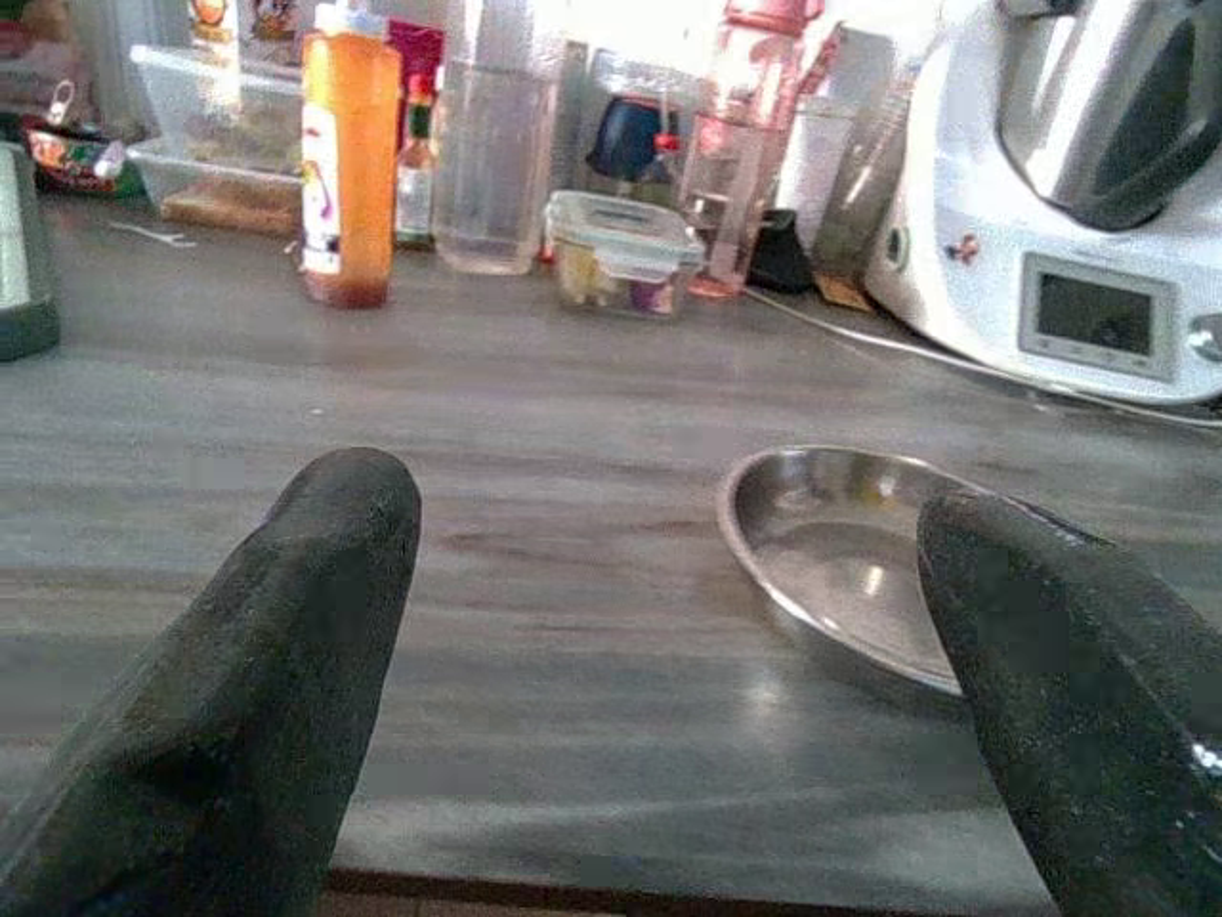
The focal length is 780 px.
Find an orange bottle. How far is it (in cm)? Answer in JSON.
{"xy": [350, 165], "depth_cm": 43.4}
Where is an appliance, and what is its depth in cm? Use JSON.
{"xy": [1070, 191], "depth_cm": 59.5}
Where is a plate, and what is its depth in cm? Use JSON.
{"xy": [848, 562], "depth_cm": 30.9}
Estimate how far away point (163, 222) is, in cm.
54.7
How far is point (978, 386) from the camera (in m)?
0.58
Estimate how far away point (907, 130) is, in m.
0.63
